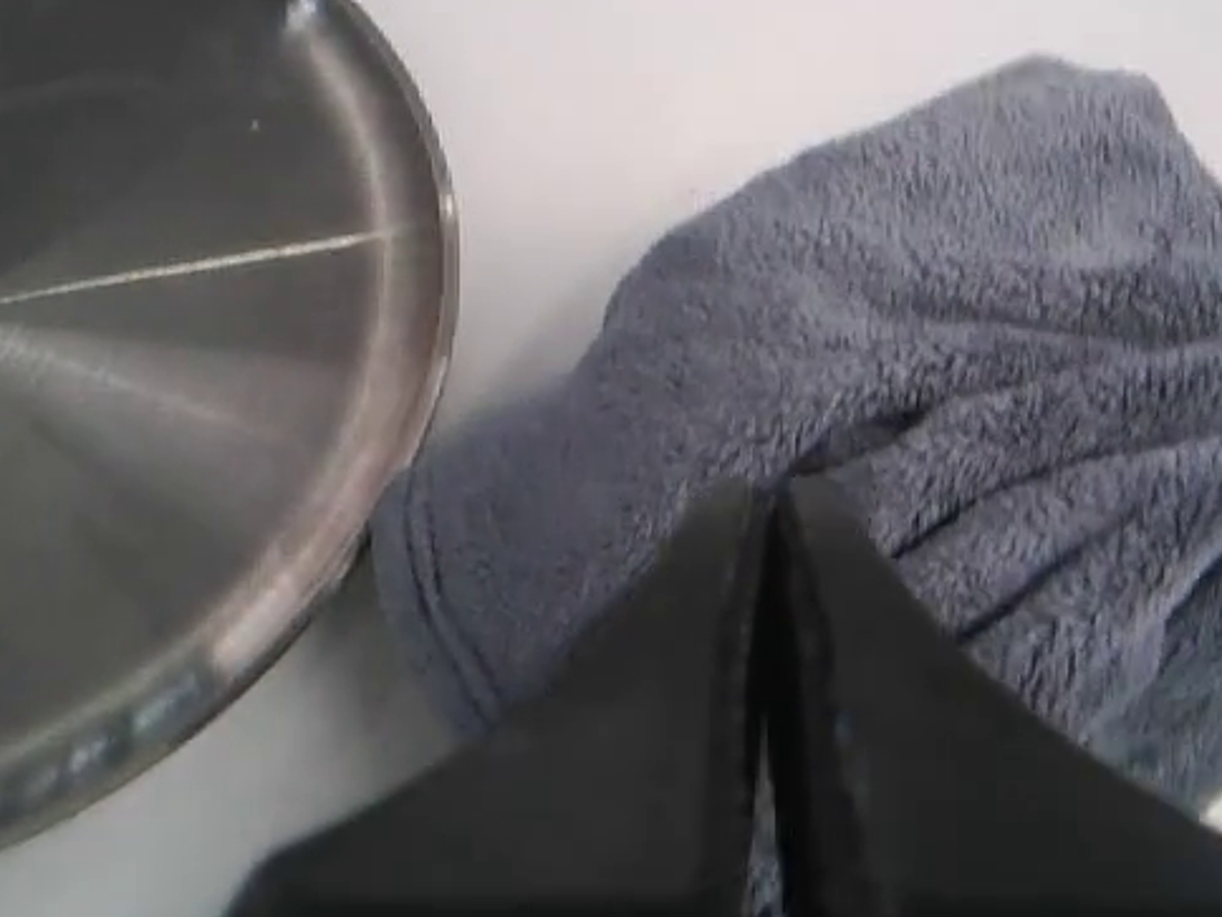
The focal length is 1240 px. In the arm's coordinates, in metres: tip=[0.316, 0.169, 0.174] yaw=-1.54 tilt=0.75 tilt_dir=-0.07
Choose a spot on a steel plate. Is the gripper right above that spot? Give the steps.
Steel plate: pixel (203, 198)
Going straight down, the gripper lands at: (664, 729)
Gap right in the picture ≈ -0.125 m
Gap up in the picture ≈ 0.129 m
Picture right, in the arm's axes = (cos(yaw), sin(yaw)) = (cos(-1.54), sin(-1.54)) = (0.031, -1.000)
Picture up, in the arm's axes = (-sin(yaw), cos(yaw)) = (1.000, 0.031)
Move = gap right · picture right + gap up · picture up = -0.125 · (0.031, -1.000) + 0.129 · (1.000, 0.031) = (0.125, 0.129) m
Goal = tip + move = (0.316, 0.169) + (0.125, 0.129) = (0.441, 0.298) m
Length of the move = √(0.125² + 0.129²) = 0.180 m
Lined up (within 0.02 m)? 0.180 ≥ 0.02, so no
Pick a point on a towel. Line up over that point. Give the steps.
Towel: pixel (1104, 418)
Going straight down, the gripper lands at: (664, 729)
Gap right in the picture ≈ 0.063 m
Gap up in the picture ≈ 0.043 m
Picture right, in the arm's axes = (cos(yaw), sin(yaw)) = (cos(-1.54), sin(-1.54)) = (0.031, -1.000)
Picture up, in the arm's axes = (-sin(yaw), cos(yaw)) = (1.000, 0.031)
Move = gap right · picture right + gap up · picture up = 0.063 · (0.031, -1.000) + 0.043 · (1.000, 0.031) = (0.045, -0.062) m
Goal = tip + move = (0.316, 0.169) + (0.045, -0.062) = (0.361, 0.107) m
Length of the move = √(0.045² + (-0.062)²) = 0.077 m
Lined up before the move (within 0.02 m)? 0.077 ≥ 0.02, so no
